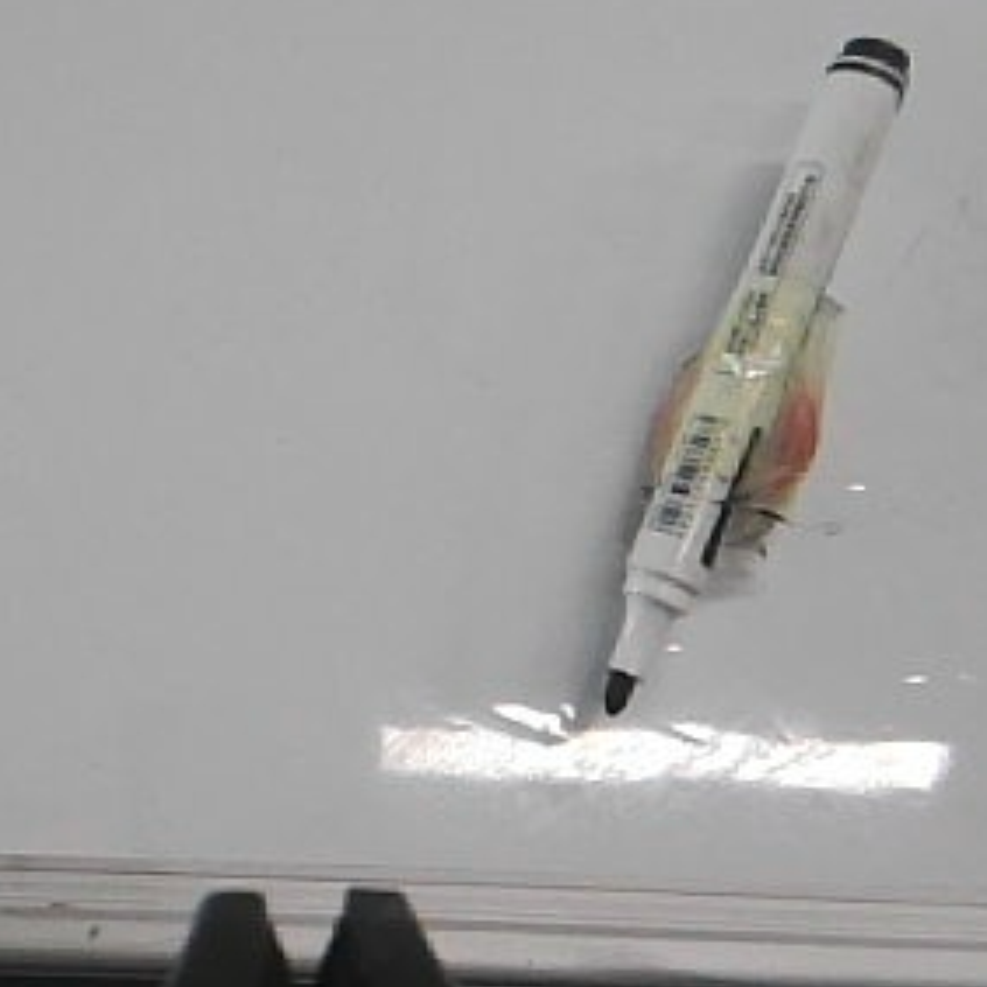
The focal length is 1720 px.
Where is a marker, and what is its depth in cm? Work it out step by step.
Position in the image: (743, 376)
Endpoints: (606, 687), (891, 48)
Apparent size = sqrt((891 - 606)^2 + (687 - 48)^2) = 700 px
True size: about 13.1 cm
Distance from the camera = focal length * true size / apparent size = 1720 * 13.1 / 700 = 32.2 cm
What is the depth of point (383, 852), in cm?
32.1
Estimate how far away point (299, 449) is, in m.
0.334
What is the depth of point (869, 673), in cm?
32.9
